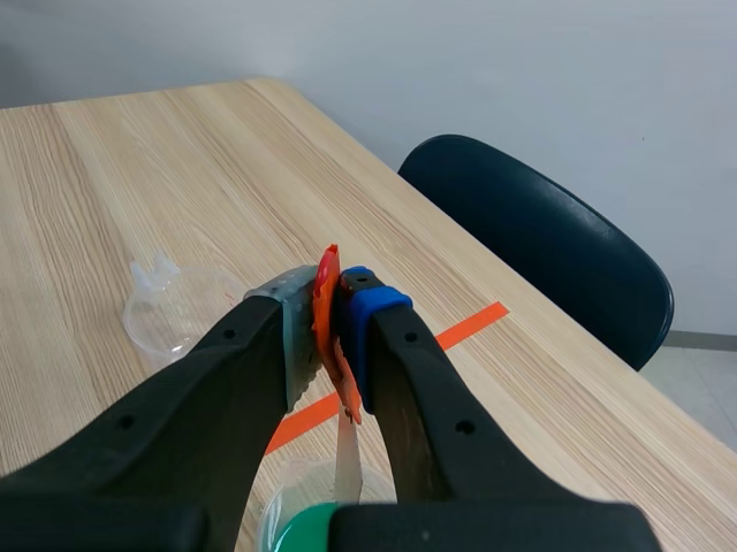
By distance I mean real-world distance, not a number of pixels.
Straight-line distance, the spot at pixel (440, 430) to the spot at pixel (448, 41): 901 mm.
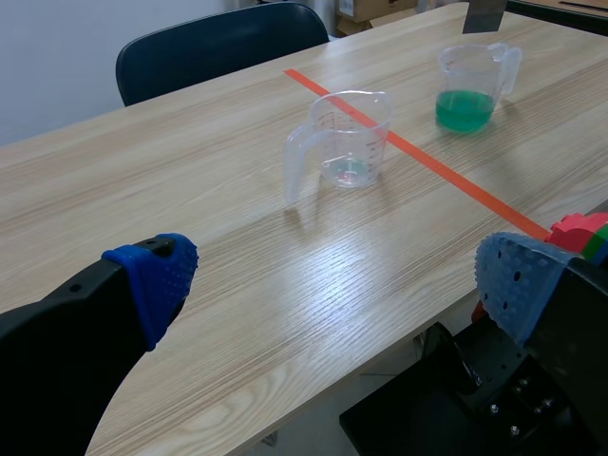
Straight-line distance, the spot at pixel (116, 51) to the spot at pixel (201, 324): 1052 mm.
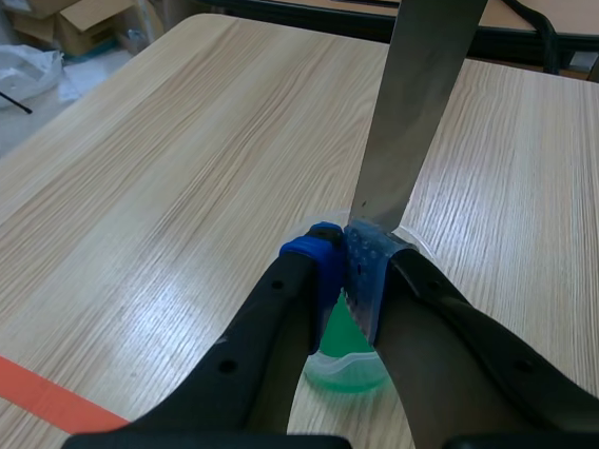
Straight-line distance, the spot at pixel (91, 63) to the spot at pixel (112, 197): 1936 mm.
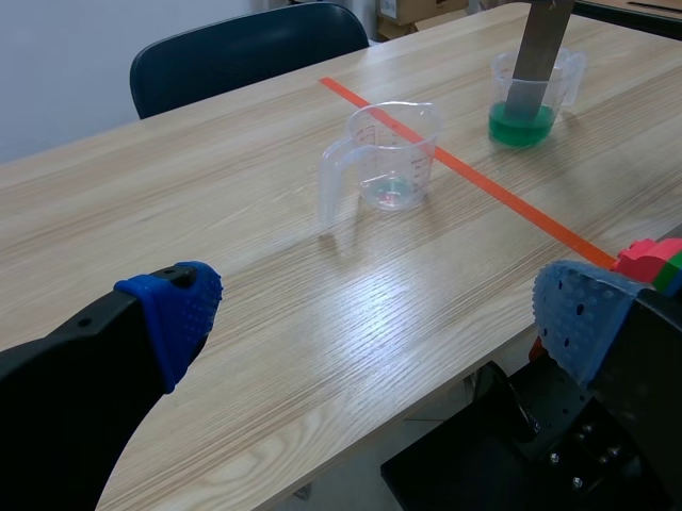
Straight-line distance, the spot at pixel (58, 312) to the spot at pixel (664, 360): 450 mm.
